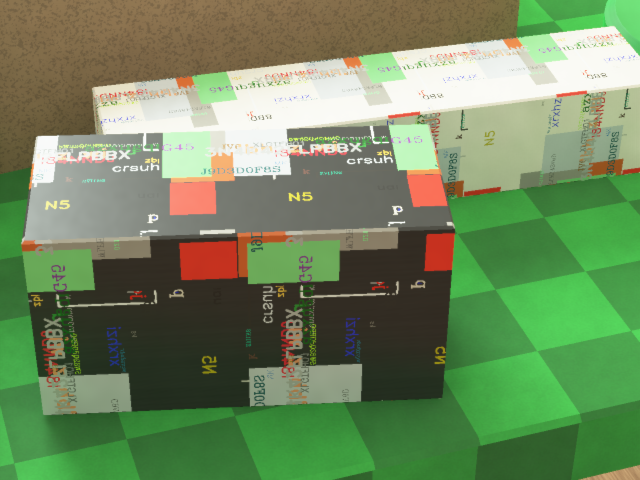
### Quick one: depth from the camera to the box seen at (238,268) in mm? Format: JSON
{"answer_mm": 461}

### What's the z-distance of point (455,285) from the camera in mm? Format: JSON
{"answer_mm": 547}

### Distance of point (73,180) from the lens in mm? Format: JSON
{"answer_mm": 476}

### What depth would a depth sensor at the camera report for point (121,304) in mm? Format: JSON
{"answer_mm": 466}

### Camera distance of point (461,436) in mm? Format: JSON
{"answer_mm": 485}

